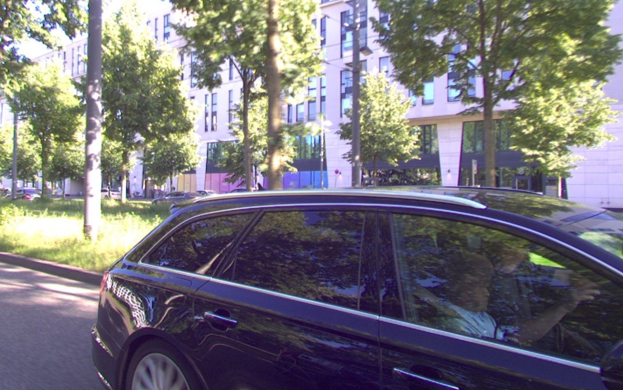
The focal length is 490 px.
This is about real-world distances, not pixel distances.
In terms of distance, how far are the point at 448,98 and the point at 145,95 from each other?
2469cm

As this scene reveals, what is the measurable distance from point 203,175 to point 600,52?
49.3 meters

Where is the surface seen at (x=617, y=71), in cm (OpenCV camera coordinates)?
(823, -327, 1425)

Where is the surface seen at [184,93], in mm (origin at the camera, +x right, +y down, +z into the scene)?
(-7911, -6173, 29462)

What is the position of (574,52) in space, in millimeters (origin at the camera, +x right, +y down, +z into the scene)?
(7577, -4038, 15106)

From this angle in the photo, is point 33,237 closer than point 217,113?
Yes

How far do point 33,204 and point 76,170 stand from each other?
21723 millimetres

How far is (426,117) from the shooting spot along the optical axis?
41.4 meters

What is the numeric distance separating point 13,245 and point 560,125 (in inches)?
928

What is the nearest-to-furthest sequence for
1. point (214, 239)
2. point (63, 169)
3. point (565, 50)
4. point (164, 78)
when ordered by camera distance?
point (214, 239) → point (565, 50) → point (164, 78) → point (63, 169)

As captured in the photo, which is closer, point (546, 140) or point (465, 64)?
point (465, 64)

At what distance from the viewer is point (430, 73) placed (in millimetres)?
17961

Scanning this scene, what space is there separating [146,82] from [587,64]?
21.7 meters

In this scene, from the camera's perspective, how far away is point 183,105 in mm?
27736

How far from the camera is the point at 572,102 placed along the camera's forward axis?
25797 millimetres

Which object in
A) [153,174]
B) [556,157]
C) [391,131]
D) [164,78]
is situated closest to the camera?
[556,157]

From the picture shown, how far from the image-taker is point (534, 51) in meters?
14.4

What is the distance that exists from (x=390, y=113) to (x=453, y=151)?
1367 cm

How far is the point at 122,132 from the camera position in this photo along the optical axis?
27.0m

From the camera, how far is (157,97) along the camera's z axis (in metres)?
30.0

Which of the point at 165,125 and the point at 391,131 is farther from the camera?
the point at 391,131

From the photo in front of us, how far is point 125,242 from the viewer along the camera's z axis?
9.29m

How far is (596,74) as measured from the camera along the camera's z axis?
48.8ft
